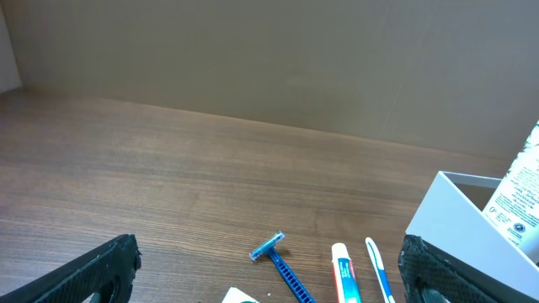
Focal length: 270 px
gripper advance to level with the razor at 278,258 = 14.3 cm.
